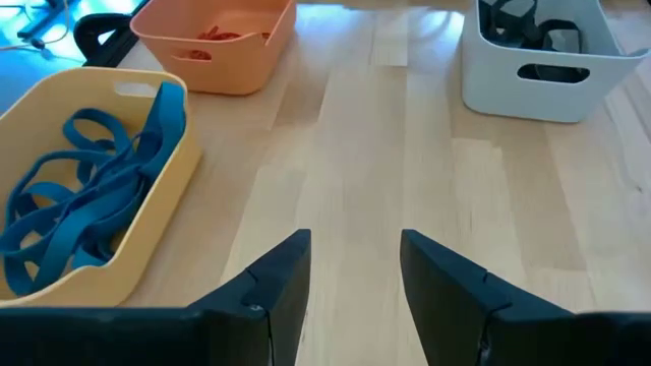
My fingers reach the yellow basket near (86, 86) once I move 24.1 cm to the left, 3.8 cm up and 22.7 cm forward.
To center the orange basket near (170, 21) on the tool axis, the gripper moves 20.4 cm to the left and 10.8 cm up.
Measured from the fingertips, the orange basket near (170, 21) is 41.6 cm away.
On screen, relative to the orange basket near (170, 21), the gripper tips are lower.
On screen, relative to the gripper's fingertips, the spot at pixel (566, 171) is higher.
